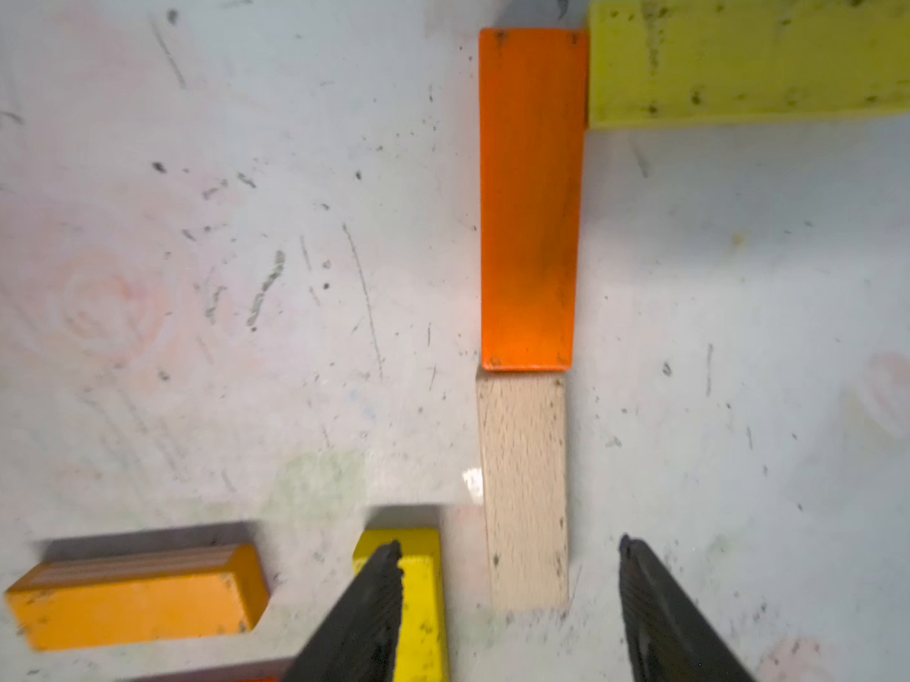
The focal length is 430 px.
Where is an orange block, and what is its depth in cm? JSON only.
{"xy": [535, 61], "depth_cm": 11.4}
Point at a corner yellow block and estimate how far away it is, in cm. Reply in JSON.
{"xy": [424, 630], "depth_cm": 16.2}
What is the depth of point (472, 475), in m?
0.162
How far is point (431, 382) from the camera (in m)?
0.153
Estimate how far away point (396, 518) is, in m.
0.167
